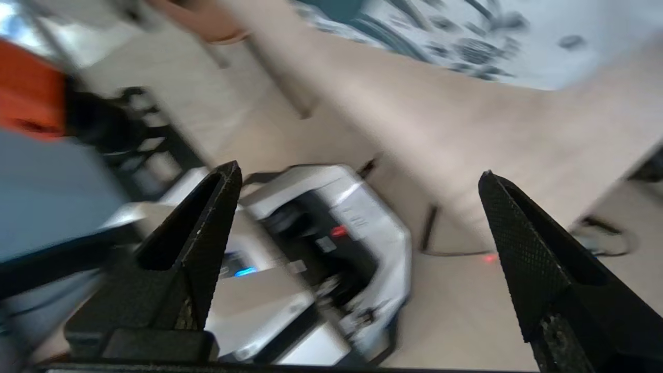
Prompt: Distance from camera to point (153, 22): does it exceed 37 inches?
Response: yes

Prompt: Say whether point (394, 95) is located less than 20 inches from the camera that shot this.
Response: yes

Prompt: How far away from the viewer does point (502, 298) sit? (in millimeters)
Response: about 964 millimeters

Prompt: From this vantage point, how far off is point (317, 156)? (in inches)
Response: about 46.5 inches

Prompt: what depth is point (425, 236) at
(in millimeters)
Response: about 1040 millimeters

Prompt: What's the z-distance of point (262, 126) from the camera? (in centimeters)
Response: about 125.8 centimeters

